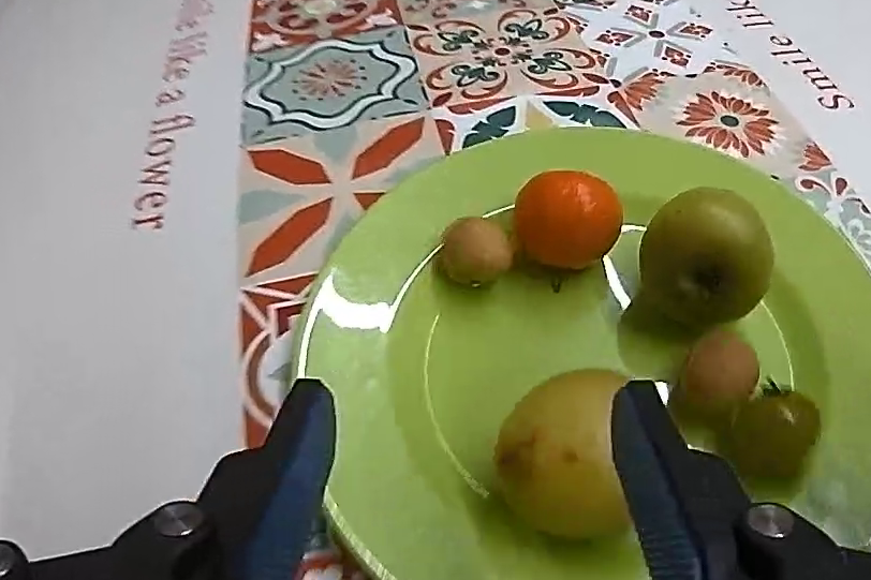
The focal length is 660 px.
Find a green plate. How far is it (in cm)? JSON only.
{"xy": [374, 358], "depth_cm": 22.1}
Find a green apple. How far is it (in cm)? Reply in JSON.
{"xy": [707, 256], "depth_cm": 21.1}
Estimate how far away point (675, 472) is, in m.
0.090
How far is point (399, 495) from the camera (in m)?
0.187
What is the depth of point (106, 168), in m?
0.317
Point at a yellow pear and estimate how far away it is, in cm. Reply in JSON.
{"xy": [562, 471], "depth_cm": 16.0}
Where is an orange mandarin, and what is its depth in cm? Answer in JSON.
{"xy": [570, 219], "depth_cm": 23.2}
